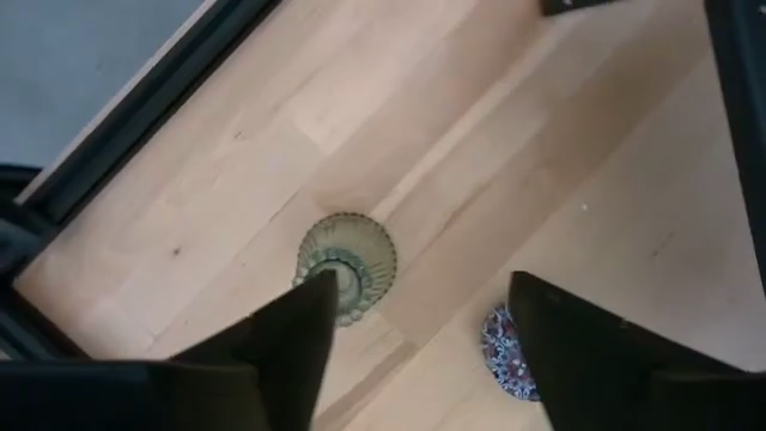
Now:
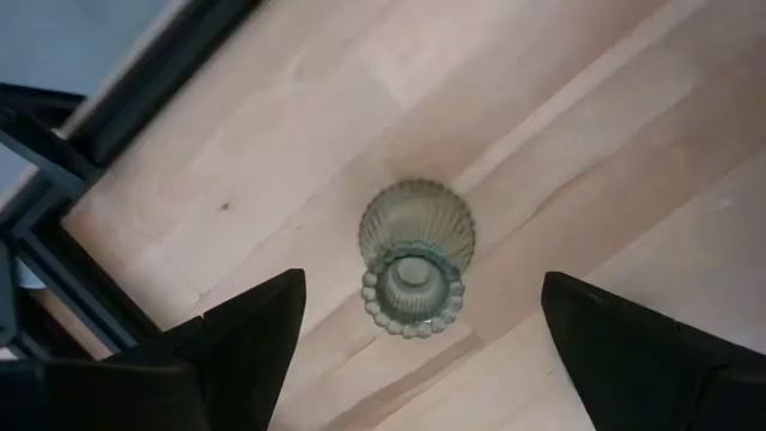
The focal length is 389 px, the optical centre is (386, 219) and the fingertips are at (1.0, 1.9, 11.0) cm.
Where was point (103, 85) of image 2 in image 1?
[61, 155]
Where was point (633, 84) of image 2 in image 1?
[501, 123]
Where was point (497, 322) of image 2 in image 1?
[425, 327]
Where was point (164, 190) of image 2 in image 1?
[119, 243]
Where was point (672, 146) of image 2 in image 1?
[536, 168]
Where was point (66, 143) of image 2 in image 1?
[25, 207]
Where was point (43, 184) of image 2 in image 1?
[2, 245]
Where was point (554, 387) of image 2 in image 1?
[480, 383]
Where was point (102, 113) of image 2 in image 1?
[57, 178]
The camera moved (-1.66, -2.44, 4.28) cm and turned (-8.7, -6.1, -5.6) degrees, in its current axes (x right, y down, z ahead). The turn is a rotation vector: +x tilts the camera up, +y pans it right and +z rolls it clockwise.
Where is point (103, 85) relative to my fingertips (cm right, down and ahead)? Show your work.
Same point in image 1: (61, 155)
Lens distortion: small
Without the rotation = (61, 155) rotated by (8.7, 6.1, 5.6) degrees = (124, 71)
Parallax in x = 124 - 103 = 21 px
Pixels from centre = 124 - 386 = -262 px
Depth = (focal length × move right - pixels from centre × move ahead) / parallax = (389 × (-1.66) - (-262) × 4.28) / 21 = (-645.74 - (-1121.36)) / 21 = 475.62 / 21 = 22.6 cm
Right of the camera ≈ -16.7 cm
Down from the camera ≈ -7.9 cm
Offset = (right, down, depth) - fingertips = (-16.7, -7.9, 22.6) - (1.0, 1.9, 11.0) = (-17.7, -9.8, 11.6) cm
Would the fingertips close on that exact spot? no
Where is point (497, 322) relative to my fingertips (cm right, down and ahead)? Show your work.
Same point in image 1: (425, 327)
Lens distortion: small
Without the rotation = (425, 327) rotated by (8.7, 6.1, 5.6) degrees = (458, 272)
Parallax in y = 272 - 322 = -50 px
Pixels from centre = 272 - 219 = 53 px
Depth = (focal length × move down - pixels from centre × move ahead) / parallax = (389 × (-2.44) - 53 × 4.28) / (-50) = (-949.16 - 226.84) / (-50) = -1176 / (-50) = 23.5 cm
Right of the camera = (x - centre x) × depth / focal length = (497 - 386) × 23.5 / 389 = 6.7 cm
Down from the camera = (y - centre y) × depth / focal length = (322 - 219) × 23.5 / 389 = 6.2 cm
Offset = (right, down, depth) - fingertips = (6.7, 6.2, 23.5) - (1.0, 1.9, 11.0) = (5.7, 4.3, 12.5) cm
Would the fingertips close on that exact spot? no
